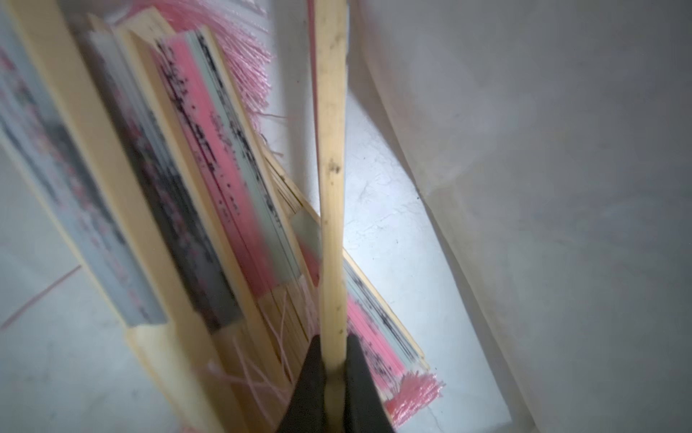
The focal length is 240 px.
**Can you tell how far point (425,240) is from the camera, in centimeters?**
15 centimeters

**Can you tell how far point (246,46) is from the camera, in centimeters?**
11 centimeters

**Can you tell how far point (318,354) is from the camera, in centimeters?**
8 centimeters

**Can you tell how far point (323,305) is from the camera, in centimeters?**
9 centimeters

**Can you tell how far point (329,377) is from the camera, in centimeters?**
7 centimeters

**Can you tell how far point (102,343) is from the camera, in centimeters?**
10 centimeters

